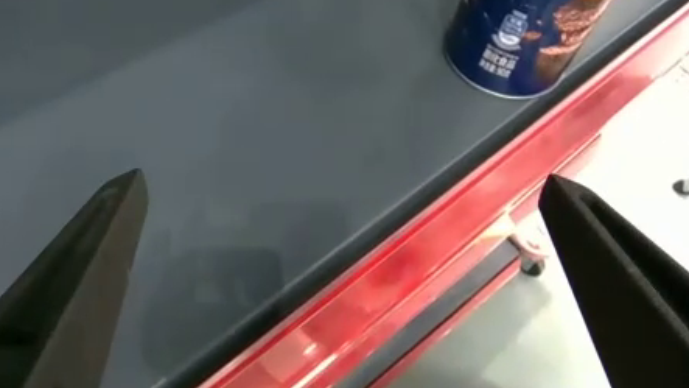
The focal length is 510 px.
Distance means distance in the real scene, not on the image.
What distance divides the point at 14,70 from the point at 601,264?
27.5 centimetres

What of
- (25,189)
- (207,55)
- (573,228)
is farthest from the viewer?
(207,55)

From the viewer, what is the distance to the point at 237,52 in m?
0.270

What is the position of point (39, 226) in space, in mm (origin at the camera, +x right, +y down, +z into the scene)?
(-131, 14, 209)

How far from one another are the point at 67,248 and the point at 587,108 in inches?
10.68

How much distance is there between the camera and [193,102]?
0.250 meters

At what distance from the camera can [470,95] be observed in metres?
0.267

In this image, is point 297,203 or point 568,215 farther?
point 297,203

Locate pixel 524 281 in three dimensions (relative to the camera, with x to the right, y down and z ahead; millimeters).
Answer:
(432, 213, 1252)

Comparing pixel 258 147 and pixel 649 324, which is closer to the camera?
pixel 649 324

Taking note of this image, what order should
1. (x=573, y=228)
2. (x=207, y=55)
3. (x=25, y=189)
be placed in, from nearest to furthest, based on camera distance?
1. (x=573, y=228)
2. (x=25, y=189)
3. (x=207, y=55)

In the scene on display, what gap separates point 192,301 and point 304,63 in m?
0.138

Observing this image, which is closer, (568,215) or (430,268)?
(568,215)

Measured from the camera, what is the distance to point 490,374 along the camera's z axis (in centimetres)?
113.4

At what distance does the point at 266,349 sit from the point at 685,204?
1.564m

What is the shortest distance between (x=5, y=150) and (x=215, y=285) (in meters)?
0.122

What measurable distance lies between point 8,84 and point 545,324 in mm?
1212

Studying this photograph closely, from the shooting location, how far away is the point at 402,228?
0.225 metres

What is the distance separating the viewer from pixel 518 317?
1.208 metres

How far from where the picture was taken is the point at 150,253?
0.208 metres

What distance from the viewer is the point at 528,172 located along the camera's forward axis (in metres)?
0.271

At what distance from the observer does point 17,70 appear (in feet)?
0.822

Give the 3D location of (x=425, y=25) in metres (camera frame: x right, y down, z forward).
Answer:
(0.044, -0.093, 0.292)
